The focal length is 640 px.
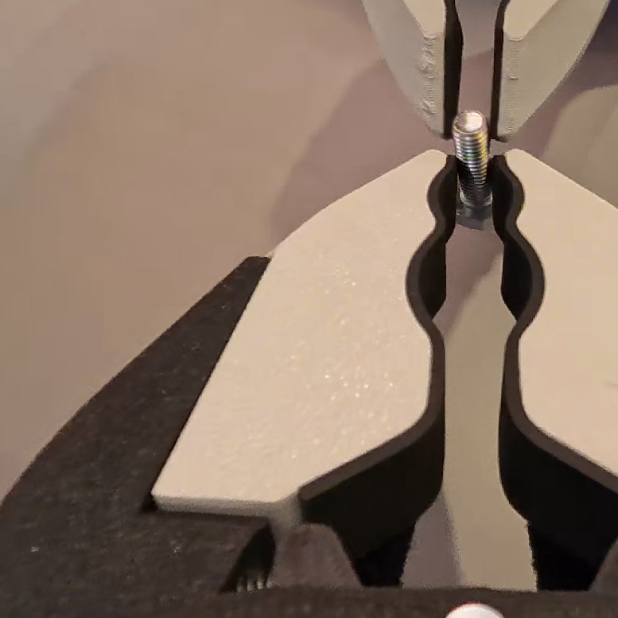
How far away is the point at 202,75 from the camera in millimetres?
353

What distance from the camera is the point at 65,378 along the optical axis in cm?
31.1

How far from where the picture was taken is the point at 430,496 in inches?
3.15

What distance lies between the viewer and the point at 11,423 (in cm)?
31.0

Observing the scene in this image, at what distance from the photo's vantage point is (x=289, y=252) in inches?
3.97

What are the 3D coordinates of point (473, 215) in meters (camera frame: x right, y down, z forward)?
(0.037, -0.021, 0.137)

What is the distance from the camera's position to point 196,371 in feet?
0.280

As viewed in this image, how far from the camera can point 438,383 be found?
78mm

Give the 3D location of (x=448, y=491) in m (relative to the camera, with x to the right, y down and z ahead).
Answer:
(0.058, 0.071, 0.263)

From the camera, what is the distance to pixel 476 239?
11.55 inches

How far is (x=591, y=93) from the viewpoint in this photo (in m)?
0.306
